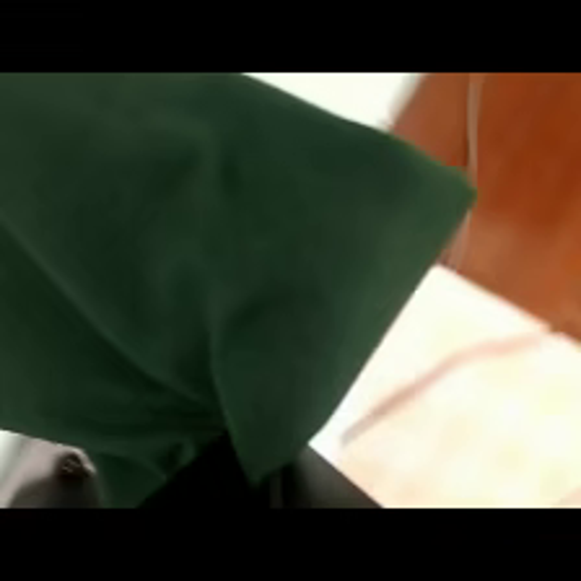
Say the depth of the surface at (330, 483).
144 millimeters
